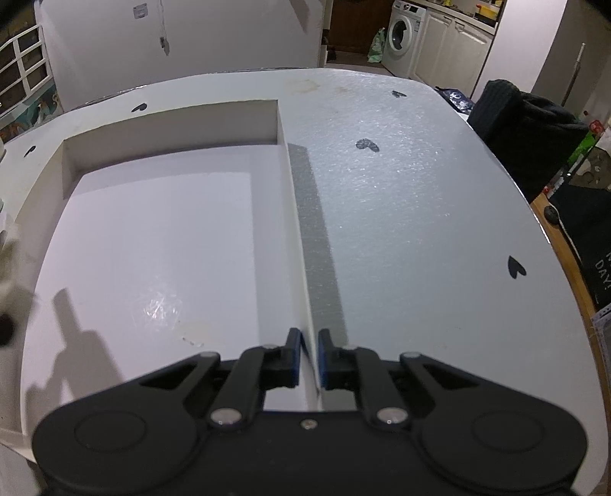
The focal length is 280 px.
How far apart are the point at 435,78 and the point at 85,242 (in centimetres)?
240.5

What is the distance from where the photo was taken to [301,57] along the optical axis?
0.885 m

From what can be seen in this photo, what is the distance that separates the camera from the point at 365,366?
81 millimetres

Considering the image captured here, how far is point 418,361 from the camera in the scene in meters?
0.082

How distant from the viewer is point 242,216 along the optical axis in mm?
235

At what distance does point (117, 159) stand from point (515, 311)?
1.495 feet

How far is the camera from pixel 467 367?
7.12 inches

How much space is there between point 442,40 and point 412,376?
2.415 metres

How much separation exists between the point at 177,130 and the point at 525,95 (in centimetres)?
52.9

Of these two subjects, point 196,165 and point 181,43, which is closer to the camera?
point 196,165

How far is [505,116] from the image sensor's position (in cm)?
32.9

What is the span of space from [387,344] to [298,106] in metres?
0.323

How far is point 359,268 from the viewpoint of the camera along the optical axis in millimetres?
218

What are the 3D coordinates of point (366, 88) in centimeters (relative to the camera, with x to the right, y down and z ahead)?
(8.9, -29.2, 40.0)

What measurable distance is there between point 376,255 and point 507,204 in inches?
8.23

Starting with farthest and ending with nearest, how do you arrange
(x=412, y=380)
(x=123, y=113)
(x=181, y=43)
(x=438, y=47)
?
(x=438, y=47) > (x=181, y=43) > (x=123, y=113) > (x=412, y=380)

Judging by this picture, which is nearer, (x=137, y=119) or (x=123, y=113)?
(x=137, y=119)

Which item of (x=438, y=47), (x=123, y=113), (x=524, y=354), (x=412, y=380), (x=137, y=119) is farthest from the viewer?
(x=438, y=47)

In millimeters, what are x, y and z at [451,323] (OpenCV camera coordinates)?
(108, 46, 199)

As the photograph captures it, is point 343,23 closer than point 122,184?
No

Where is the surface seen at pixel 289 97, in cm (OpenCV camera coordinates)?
(-3.4, -24.2, 35.9)

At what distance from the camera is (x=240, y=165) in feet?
0.884

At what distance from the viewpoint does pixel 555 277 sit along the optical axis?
0.234m
